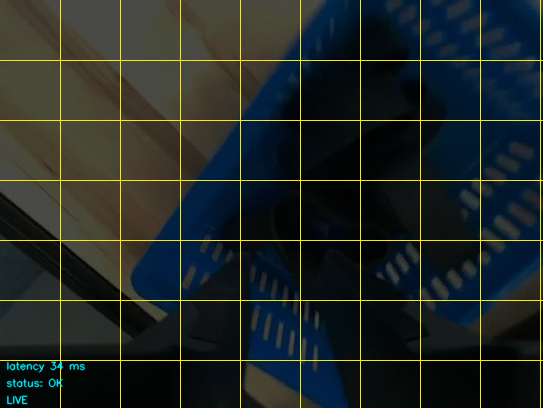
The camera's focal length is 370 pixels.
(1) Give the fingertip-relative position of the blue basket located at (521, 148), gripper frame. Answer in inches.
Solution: 4.0 inches right; 0.9 inches up; 2.2 inches forward.
